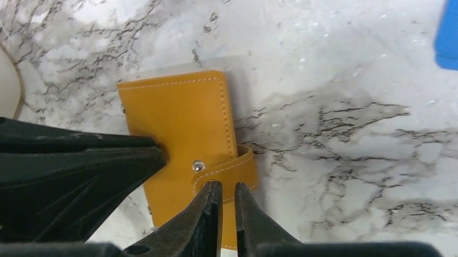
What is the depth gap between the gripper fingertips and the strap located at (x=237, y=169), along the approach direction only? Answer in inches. around 0.7in
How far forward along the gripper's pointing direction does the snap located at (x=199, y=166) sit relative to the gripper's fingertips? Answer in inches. around 1.1in
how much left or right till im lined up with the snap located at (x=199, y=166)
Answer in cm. left by 1.8cm
